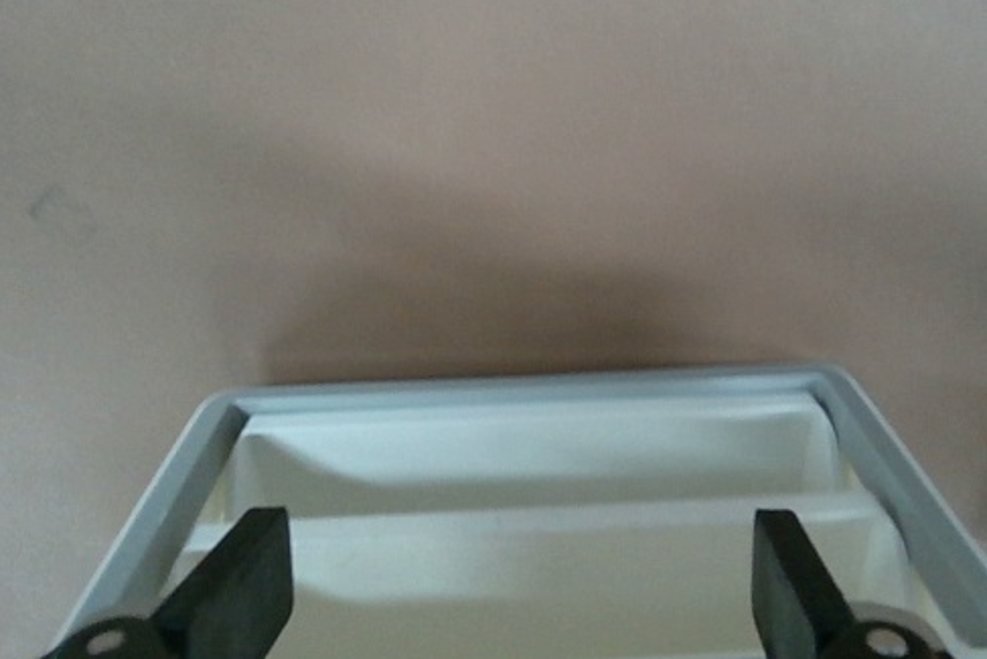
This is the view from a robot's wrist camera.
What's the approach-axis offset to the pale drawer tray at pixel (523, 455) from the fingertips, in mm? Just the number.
180

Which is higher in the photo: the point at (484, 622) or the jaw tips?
The jaw tips.

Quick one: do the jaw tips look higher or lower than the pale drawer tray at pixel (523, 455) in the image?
Lower.

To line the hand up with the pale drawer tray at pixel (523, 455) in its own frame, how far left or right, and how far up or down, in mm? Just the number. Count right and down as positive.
(-11, 41)

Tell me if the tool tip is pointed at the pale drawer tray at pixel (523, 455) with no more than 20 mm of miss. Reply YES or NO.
NO.

